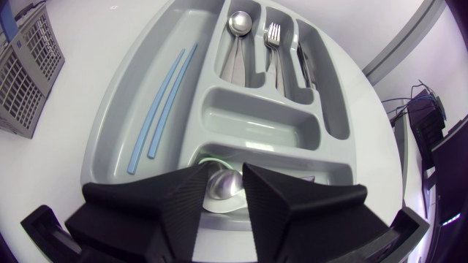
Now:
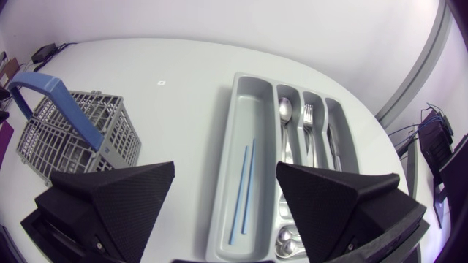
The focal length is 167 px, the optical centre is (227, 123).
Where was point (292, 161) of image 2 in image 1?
[243, 72]
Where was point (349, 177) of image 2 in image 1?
on the gripper
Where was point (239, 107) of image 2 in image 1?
[186, 19]
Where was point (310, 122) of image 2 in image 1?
[276, 41]
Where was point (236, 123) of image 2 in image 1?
[177, 31]
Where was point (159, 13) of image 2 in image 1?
out of view
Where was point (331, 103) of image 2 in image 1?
[305, 28]
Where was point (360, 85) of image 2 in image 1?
[346, 40]
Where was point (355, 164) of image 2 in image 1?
[337, 91]
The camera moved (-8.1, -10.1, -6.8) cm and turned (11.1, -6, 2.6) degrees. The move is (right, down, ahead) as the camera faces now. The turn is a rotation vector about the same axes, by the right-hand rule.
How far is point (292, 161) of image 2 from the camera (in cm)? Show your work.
Same point in image 1: (243, 72)
Lens distortion: too large to triangulate
Depth ≈ 29.5 cm
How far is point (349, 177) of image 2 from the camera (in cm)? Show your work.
Same point in image 1: it moves with the camera, so can't triangulate
Depth ≈ 5.1 cm
